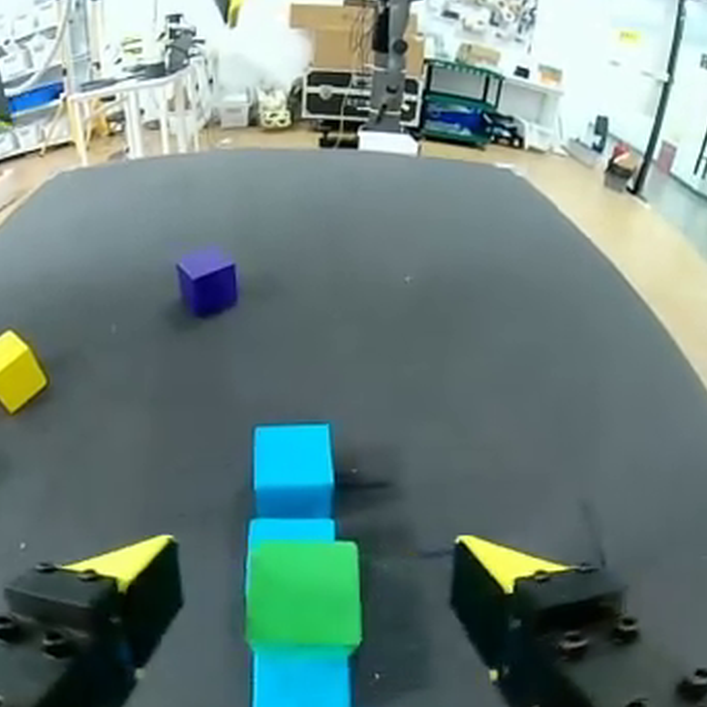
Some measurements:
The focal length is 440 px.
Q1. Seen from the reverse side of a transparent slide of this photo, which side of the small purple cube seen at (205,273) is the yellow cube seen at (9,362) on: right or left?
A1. Right

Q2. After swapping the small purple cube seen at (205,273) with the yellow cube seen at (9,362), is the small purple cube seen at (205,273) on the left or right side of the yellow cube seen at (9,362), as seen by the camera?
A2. Left

